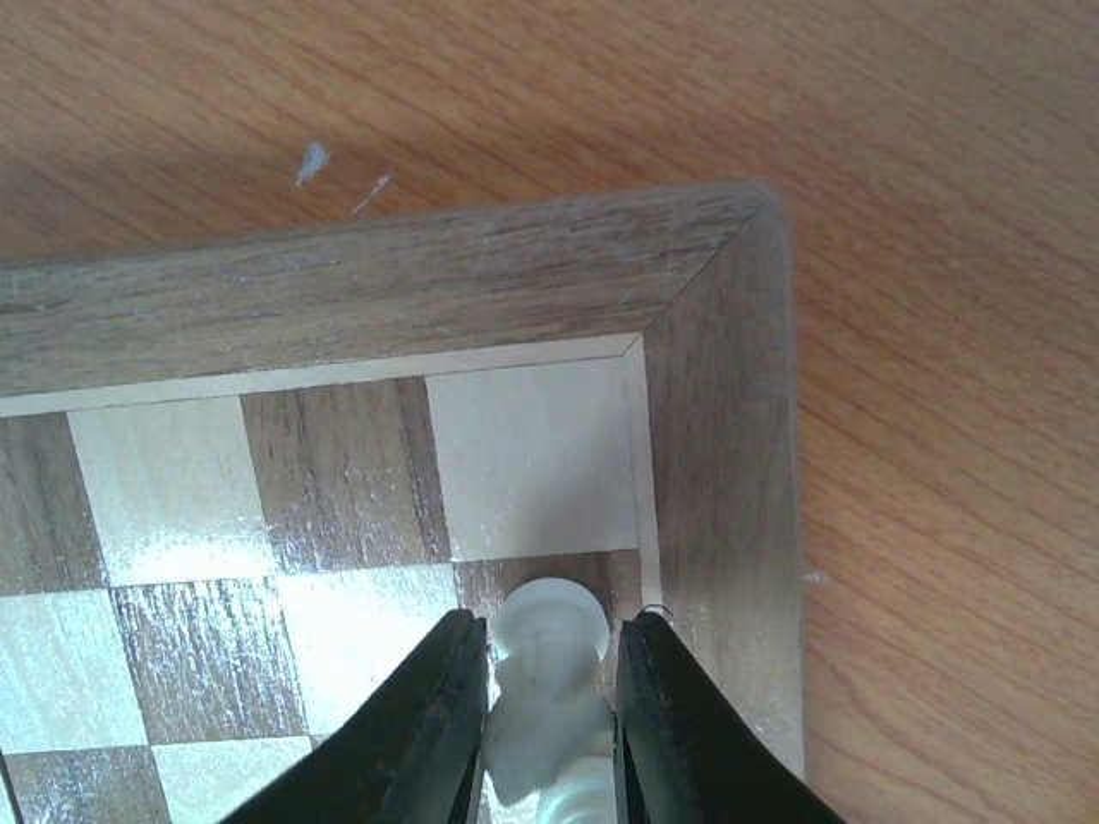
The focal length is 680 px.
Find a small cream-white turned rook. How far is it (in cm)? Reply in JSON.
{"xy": [552, 728], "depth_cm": 8.8}
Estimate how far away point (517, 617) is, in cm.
10.4
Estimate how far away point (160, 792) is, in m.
0.12
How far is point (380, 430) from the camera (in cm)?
10.4
